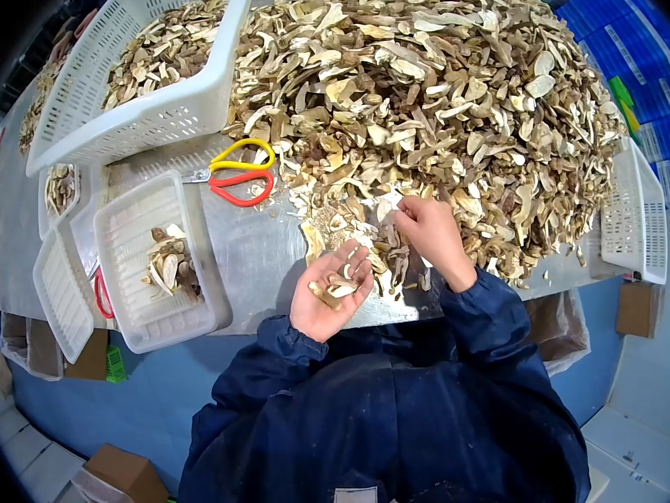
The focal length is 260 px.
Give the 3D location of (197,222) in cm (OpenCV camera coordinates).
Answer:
(-22.3, -4.8, 37.6)

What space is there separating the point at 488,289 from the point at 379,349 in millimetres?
208

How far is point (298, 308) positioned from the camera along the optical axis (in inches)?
12.71

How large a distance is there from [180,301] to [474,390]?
44.8 cm

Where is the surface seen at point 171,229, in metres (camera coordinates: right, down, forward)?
(-0.266, -0.039, 0.362)

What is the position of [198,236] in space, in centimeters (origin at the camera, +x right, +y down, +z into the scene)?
(-22.0, -2.7, 37.8)

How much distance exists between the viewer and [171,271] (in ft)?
1.108

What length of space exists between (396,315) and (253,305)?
0.751 ft

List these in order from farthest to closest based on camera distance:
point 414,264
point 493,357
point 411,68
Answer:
point 414,264 → point 493,357 → point 411,68

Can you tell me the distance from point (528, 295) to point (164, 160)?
0.762 metres

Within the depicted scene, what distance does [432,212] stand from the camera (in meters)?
0.300

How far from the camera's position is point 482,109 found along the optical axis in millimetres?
269

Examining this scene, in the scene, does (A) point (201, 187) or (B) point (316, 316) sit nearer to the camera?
(B) point (316, 316)

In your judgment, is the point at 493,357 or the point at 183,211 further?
the point at 183,211

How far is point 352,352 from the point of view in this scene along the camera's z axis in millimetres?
409

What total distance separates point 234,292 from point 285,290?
8.4 centimetres

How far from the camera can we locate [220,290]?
15.05 inches

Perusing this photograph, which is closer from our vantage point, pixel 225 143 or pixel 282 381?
pixel 282 381

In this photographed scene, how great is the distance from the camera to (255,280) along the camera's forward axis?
0.386m

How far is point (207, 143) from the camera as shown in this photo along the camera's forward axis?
1.244 feet

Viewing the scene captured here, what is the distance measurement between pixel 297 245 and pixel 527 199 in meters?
0.373

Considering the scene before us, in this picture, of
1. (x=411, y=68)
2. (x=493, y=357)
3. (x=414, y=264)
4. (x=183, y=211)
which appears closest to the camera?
(x=411, y=68)

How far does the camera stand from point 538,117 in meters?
0.251
